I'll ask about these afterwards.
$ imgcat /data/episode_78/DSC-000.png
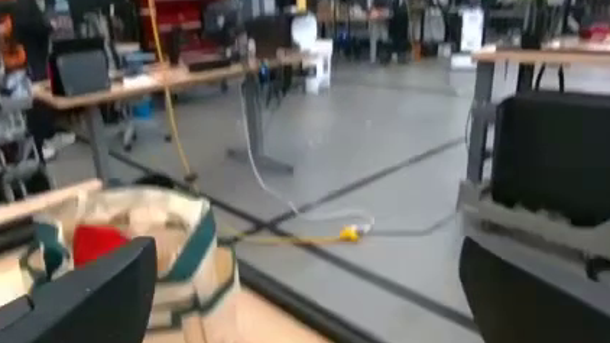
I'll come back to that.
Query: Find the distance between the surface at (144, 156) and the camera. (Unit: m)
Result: 3.70 m.
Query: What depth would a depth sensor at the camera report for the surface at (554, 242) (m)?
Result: 2.24 m.
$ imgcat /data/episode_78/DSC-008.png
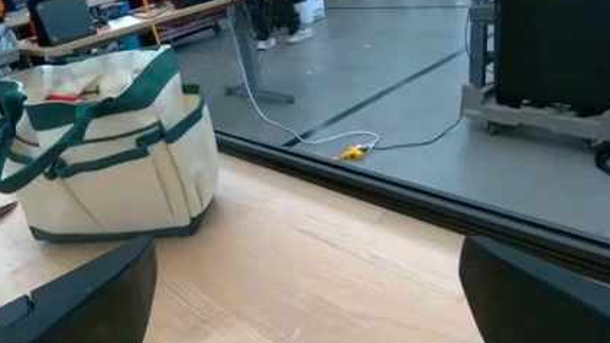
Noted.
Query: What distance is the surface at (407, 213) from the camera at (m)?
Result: 0.39 m.
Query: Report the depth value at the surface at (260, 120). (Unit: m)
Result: 3.02 m.
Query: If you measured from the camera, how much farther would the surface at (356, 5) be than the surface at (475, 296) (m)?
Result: 5.74 m.
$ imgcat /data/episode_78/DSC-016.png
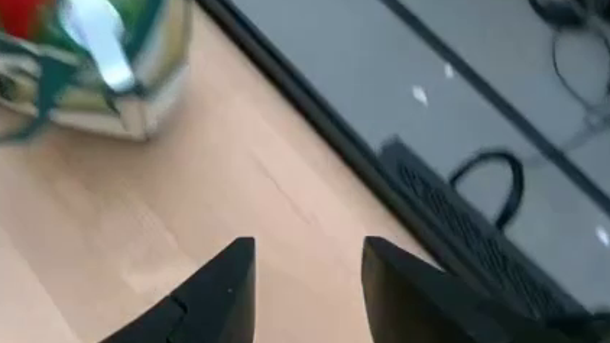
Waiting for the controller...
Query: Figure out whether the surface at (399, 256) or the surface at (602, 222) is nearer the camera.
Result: The surface at (399, 256).
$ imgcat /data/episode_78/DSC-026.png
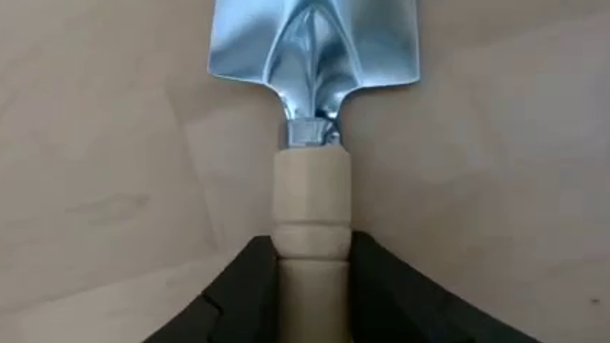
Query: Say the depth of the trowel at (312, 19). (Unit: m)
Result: 0.10 m.
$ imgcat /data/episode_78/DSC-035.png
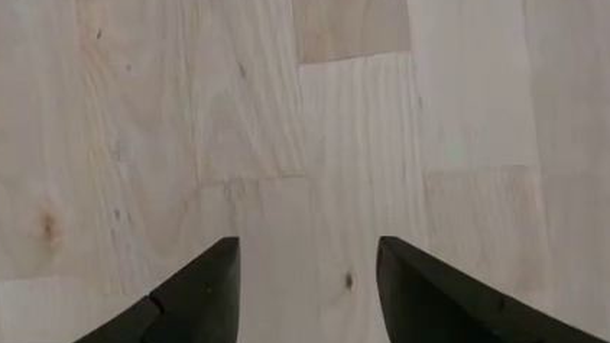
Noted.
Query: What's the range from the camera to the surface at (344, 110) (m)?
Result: 0.20 m.
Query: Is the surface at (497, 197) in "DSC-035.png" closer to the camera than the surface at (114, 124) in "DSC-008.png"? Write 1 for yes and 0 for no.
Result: 1
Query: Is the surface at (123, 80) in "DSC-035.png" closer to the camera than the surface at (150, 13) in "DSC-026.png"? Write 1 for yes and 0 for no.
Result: 0
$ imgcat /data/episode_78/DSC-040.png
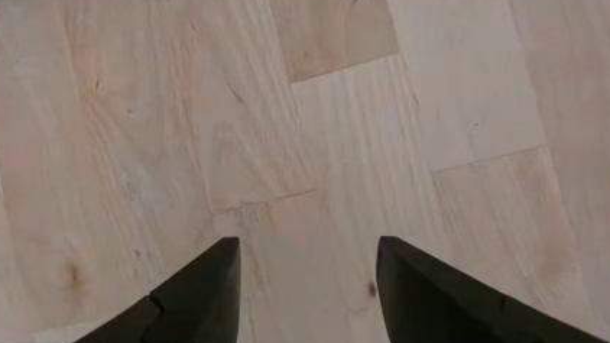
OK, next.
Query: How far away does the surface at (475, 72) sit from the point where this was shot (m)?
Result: 0.20 m.
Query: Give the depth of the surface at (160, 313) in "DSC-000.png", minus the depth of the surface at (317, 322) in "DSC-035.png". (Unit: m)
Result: 0.15 m.
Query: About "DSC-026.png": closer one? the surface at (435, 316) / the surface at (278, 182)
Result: The surface at (435, 316).
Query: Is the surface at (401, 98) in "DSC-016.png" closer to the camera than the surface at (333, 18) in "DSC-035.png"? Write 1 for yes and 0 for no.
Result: 0
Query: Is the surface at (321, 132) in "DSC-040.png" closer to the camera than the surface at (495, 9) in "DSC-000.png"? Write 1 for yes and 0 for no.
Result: 1
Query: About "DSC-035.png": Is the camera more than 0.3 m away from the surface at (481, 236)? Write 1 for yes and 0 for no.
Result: 0
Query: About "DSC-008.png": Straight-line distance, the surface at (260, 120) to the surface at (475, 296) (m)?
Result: 2.96 m.
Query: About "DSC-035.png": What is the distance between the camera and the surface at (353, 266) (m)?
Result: 0.20 m.
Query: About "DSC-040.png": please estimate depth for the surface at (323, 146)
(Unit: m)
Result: 0.20 m.
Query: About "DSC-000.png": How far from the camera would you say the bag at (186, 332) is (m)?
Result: 0.35 m.
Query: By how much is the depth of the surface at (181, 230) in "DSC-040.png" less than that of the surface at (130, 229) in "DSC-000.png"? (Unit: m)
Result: 0.26 m.
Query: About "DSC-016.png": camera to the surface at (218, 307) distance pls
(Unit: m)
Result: 0.07 m.
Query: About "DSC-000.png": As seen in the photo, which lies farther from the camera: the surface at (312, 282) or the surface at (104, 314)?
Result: The surface at (312, 282).
